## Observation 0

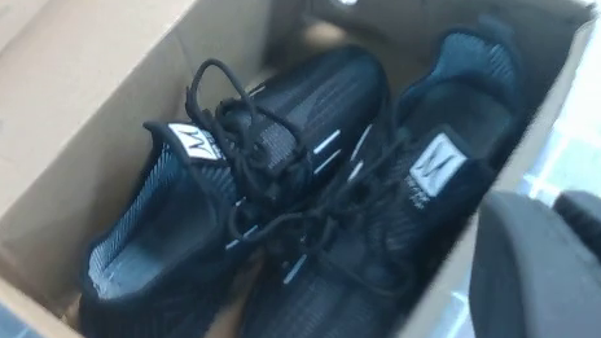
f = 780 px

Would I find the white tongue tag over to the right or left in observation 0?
right
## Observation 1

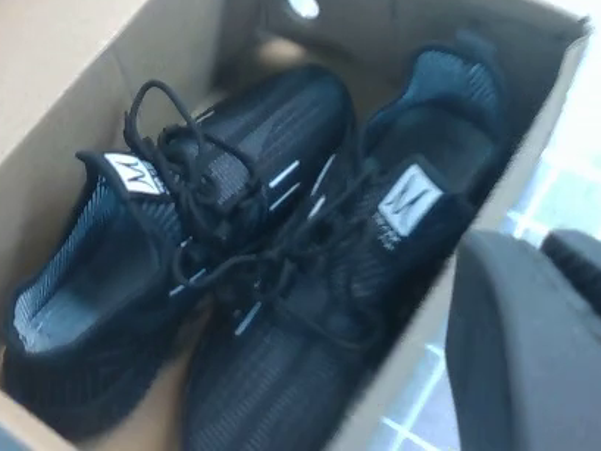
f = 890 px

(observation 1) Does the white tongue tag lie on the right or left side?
right
